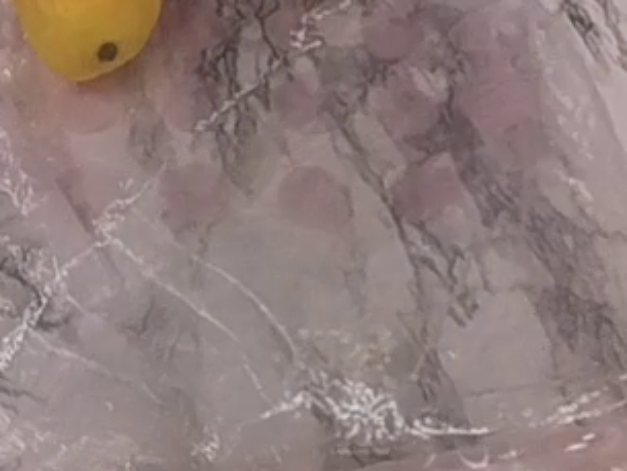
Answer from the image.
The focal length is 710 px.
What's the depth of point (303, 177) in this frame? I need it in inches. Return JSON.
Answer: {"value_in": 9.8}
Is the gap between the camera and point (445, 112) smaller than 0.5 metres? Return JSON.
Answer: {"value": true}
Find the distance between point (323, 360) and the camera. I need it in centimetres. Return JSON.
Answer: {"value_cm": 21.7}
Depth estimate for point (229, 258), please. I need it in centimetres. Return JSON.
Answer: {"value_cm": 22.9}
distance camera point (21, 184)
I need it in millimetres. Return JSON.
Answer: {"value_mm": 230}
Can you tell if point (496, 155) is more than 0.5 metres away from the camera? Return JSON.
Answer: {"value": false}
